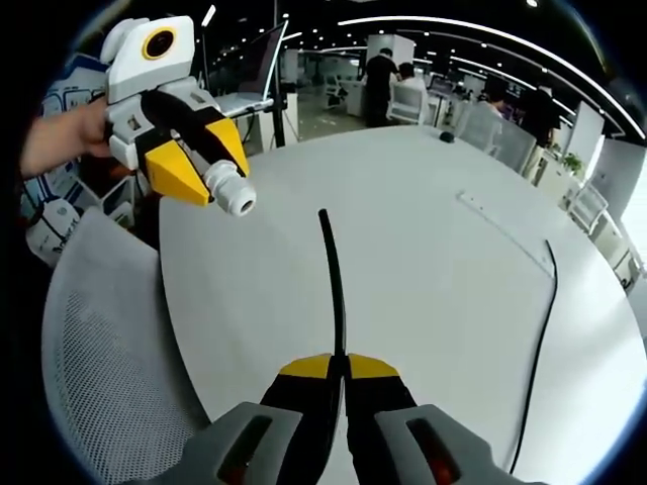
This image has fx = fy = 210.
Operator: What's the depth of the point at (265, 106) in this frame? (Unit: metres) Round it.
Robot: 0.43 m.
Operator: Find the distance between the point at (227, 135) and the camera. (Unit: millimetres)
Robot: 108 mm.
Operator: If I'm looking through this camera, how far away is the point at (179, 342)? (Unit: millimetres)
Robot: 194 mm.
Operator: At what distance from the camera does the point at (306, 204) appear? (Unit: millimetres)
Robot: 368 mm.
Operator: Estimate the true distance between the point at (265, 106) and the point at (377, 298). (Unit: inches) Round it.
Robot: 20 in.
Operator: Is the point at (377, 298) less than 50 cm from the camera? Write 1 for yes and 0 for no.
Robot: 1
